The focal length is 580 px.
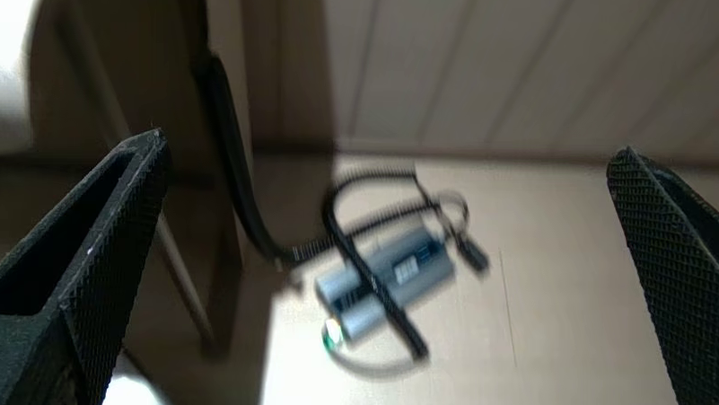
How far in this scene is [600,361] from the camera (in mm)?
973

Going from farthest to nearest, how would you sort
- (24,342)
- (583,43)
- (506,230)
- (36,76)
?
(506,230) > (583,43) > (36,76) > (24,342)

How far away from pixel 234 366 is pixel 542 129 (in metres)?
0.679

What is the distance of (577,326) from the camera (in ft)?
3.256

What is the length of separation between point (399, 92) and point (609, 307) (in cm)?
51.6

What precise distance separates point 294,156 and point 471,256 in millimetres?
378

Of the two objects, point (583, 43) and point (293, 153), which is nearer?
point (583, 43)

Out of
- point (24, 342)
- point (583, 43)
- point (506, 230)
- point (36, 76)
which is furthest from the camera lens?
point (506, 230)

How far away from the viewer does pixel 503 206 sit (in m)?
1.066

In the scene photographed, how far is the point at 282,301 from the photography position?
96.6cm

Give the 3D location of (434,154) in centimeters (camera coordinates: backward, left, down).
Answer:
(-115.3, -14.7, -9.7)

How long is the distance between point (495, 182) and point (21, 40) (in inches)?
36.85

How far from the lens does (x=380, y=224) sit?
1072 mm

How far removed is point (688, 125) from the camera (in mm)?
1034

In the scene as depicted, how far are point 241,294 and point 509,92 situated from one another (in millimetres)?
561

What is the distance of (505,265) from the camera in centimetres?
102.3

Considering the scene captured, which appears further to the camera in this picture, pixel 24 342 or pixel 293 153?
pixel 293 153

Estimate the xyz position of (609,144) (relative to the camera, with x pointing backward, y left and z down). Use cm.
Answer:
(-110.1, -47.3, -11.1)

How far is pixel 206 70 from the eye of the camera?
498 millimetres

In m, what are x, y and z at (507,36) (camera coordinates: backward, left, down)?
(-0.843, -0.217, -0.244)

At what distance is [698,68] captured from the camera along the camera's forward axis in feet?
2.936

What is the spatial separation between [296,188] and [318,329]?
26.5 centimetres

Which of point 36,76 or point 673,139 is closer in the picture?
point 36,76
